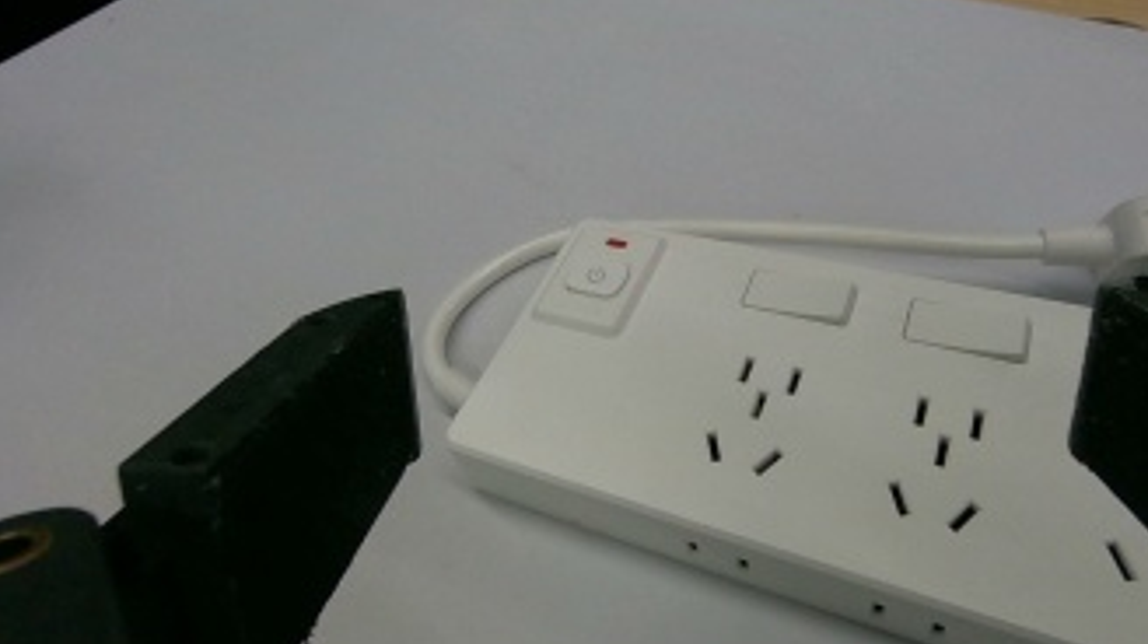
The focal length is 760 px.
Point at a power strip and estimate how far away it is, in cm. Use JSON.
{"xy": [785, 414], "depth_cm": 18.7}
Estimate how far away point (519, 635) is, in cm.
18.4
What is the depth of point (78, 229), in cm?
32.8
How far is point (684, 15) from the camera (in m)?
0.37
